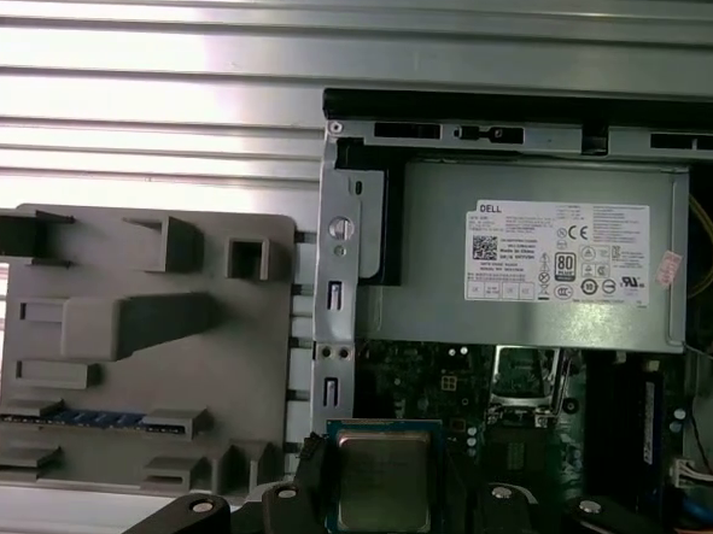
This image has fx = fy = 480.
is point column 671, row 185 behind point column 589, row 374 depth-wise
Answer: No
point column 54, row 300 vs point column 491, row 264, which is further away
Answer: point column 54, row 300
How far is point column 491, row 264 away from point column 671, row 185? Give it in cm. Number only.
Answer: 8.3
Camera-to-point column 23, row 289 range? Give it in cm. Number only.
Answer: 36.2
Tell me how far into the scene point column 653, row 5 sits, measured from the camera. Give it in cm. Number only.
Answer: 36.2
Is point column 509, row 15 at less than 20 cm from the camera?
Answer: No
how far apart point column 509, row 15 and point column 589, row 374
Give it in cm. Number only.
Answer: 27.7
